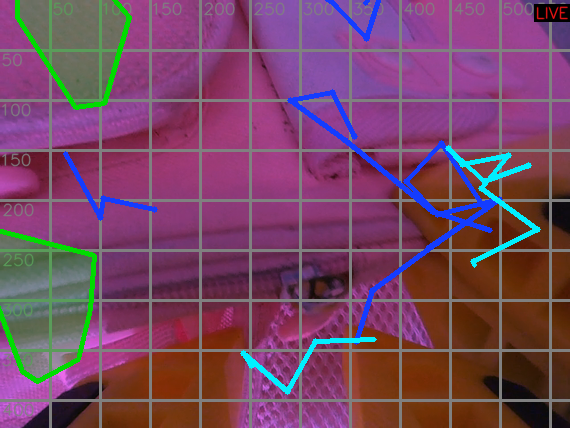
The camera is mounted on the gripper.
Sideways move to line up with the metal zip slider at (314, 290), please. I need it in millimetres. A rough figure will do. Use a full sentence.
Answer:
The TCP must translate sideways to align with the metal zip slider at (314, 290), by 4 mm right.
